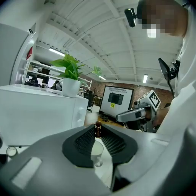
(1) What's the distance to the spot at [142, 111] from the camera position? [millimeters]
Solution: 174 millimeters.
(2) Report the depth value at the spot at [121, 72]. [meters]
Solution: About 3.443 meters.
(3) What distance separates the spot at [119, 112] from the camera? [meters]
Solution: I'd estimate 0.725 meters.
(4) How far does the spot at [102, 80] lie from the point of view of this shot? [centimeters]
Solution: Close to 489.7 centimeters.
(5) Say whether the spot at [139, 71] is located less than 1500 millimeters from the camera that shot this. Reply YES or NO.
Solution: NO
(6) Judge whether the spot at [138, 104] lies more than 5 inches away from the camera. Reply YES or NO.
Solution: YES
